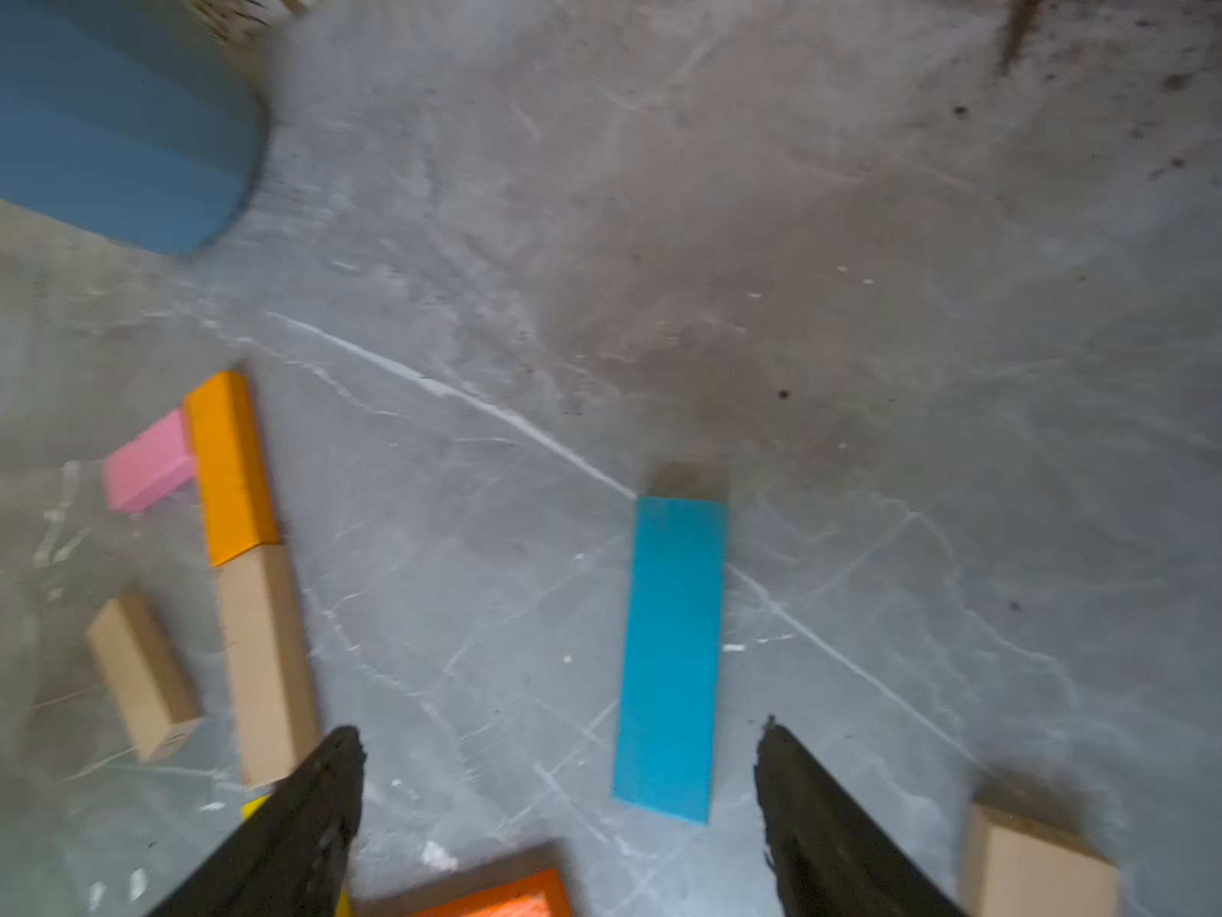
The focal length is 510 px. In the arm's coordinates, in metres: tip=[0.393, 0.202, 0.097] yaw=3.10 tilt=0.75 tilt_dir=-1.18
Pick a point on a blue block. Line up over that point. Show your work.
Blue block: at (672, 644)
Spot straight below the gripper: (639, 681)
Error right in the image ≈ 0.011 m
Error up in the image ≈ 0.011 m
Image right, in the arm's axes = (cos(yaw), sin(yaw)) = (cos(3.10), sin(3.10)) = (-0.999, 0.042)
Image up, in the arm's axes = (-sin(yaw), cos(yaw)) = (-0.042, -0.999)
Move = error right * image right + error up * image up = 0.011 * (-0.999, 0.042) + 0.011 * (-0.042, -0.999) = (-0.011, -0.011) m
Target = tip + move = (0.393, 0.202) + (-0.011, -0.011) = (0.382, 0.191) m
Distance to move = sqrt((-0.011)^2 + (-0.011)^2) = 0.016 m
Lined up already (within 0.02 m)? 0.016 < 0.02, so yes
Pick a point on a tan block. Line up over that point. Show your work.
Tan block: at (147, 682)
Spot straight below the gripper: (639, 681)
Error right in the image ≈ -0.238 m
Error up in the image ≈ -0.019 m
Image right, in the arm's axes = (cos(yaw), sin(yaw)) = (cos(3.10), sin(3.10)) = (-0.999, 0.042)
Image up, in the arm's axes = (-sin(yaw), cos(yaw)) = (-0.042, -0.999)
Move = error right * image right + error up * image up = -0.238 * (-0.999, 0.042) + (-0.019) * (-0.042, -0.999) = (0.239, 0.009) m
Target = tip + move = (0.393, 0.202) + (0.239, 0.009) = (0.632, 0.211) m
Distance to move = sqrt(0.239^2 + 0.009^2) = 0.239 m
Lined up already (within 0.02 m)? 0.239 >= 0.02, so no
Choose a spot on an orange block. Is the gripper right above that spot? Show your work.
Orange block: at (219, 406)
Spot straight below the gripper: (639, 681)
Error right in the image ≈ -0.207 m
Error up in the image ≈ 0.106 m
Image right, in the arm's axes = (cos(yaw), sin(yaw)) = (cos(3.10), sin(3.10)) = (-0.999, 0.042)
Image up, in the arm's axes = (-sin(yaw), cos(yaw)) = (-0.042, -0.999)
Move = error right * image right + error up * image up = -0.207 * (-0.999, 0.042) + 0.106 * (-0.042, -0.999) = (0.202, -0.115) m
Target = tip + move = (0.393, 0.202) + (0.202, -0.115) = (0.595, 0.087) m
Distance to move = sqrt(0.202^2 + (-0.115)^2) = 0.232 m
Lined up (within 0.02 m)? 0.232 >= 0.02, so no
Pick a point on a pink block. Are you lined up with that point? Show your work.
Pink block: at (153, 463)
Spot straight below the gripper: (639, 681)
Error right in the image ≈ -0.255 m
Error up in the image ≈ 0.081 m
Image right, in the arm's axes = (cos(yaw), sin(yaw)) = (cos(3.10), sin(3.10)) = (-0.999, 0.042)
Image up, in the arm's axes = (-sin(yaw), cos(yaw)) = (-0.042, -0.999)
Move = error right * image right + error up * image up = -0.255 * (-0.999, 0.042) + 0.081 * (-0.042, -0.999) = (0.251, -0.092) m
Target = tip + move = (0.393, 0.202) + (0.251, -0.092) = (0.644, 0.110) m
Distance to move = sqrt(0.251^2 + (-0.092)^2) = 0.267 m
Lined up (within 0.02 m)? 0.267 >= 0.02, so no
